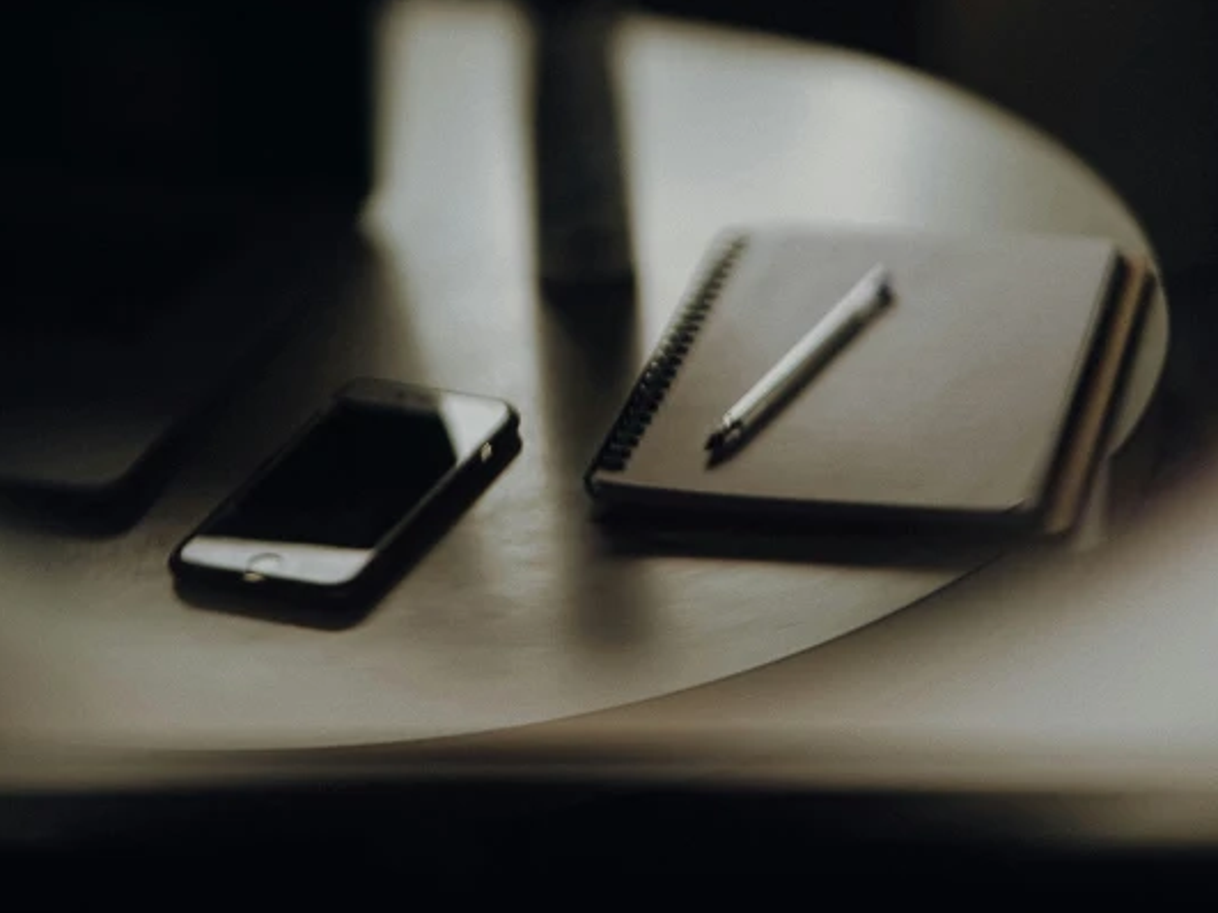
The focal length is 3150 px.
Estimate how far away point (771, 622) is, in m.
0.870
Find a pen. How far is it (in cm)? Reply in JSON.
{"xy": [801, 361], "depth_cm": 95.7}
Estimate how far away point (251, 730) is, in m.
0.844
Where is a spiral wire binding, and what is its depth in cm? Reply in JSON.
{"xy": [666, 363], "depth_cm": 96.8}
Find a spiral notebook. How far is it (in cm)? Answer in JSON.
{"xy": [895, 388], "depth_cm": 94.6}
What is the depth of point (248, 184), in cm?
107.5
